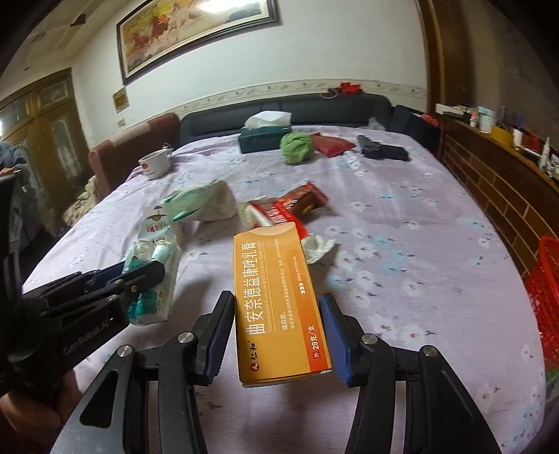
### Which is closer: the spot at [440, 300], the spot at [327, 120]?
the spot at [440, 300]

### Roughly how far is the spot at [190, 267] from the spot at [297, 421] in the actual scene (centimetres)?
about 18.7 centimetres

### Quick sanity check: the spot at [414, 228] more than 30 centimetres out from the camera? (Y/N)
N

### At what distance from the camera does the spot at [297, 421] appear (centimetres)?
about 10.2 centimetres

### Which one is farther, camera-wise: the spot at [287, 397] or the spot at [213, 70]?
the spot at [213, 70]

